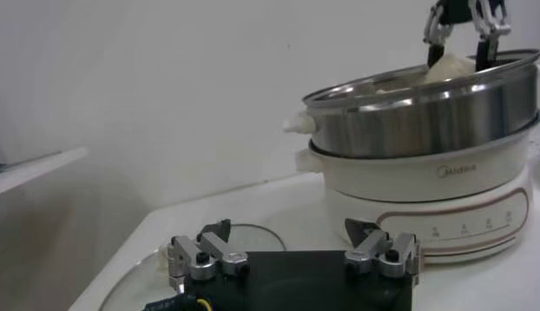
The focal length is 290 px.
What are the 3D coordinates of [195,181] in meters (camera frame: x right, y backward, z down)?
(-0.199, -0.770, 0.071)

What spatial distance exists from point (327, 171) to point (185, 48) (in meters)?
0.491

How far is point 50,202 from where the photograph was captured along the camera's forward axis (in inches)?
30.39

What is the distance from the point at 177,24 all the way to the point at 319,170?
1.674 ft

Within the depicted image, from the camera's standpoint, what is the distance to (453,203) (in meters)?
0.309

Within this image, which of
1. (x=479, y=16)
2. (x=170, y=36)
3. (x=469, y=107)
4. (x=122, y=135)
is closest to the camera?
(x=469, y=107)

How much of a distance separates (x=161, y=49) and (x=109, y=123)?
9.07 inches

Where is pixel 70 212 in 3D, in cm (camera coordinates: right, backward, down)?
(-54.8, -78.0, 15.6)

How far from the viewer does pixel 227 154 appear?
29.65 inches

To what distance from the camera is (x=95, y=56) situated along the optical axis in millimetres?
687

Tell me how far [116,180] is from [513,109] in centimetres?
81.7

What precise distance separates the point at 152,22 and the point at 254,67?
259mm

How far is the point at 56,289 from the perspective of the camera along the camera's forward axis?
83.7cm

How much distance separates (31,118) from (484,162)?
93.1cm

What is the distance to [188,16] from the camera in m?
0.671

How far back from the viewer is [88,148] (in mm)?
738

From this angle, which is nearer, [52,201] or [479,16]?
[479,16]

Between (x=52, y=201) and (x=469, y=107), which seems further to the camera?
(x=52, y=201)

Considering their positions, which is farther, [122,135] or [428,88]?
[122,135]

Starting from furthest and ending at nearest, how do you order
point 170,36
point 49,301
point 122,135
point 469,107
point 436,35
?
point 49,301, point 122,135, point 170,36, point 436,35, point 469,107

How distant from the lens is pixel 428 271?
33.6 cm

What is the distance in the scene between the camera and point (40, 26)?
66.9 centimetres

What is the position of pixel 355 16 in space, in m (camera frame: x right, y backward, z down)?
(0.202, -0.677, -0.327)
